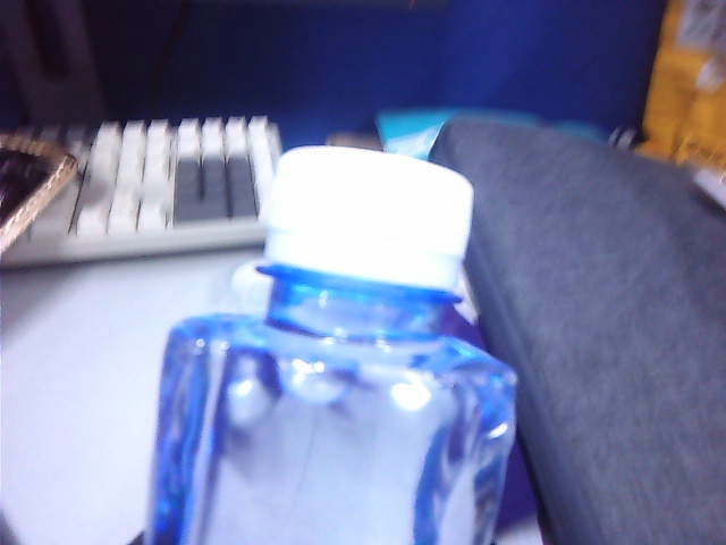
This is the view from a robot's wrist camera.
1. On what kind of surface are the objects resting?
The objects appear to be on a pale desk or tabletop.
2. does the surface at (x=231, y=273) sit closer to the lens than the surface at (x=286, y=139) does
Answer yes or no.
Yes.
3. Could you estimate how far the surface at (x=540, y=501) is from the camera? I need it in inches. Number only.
7.7
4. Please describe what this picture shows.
The picture shows a clear, blue-tinted bottle with a white cap in the foreground, with part of a keyboard behind it on the left and a dark grey, fabric-like object on the right.
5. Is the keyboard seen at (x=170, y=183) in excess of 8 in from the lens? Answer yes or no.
Yes.
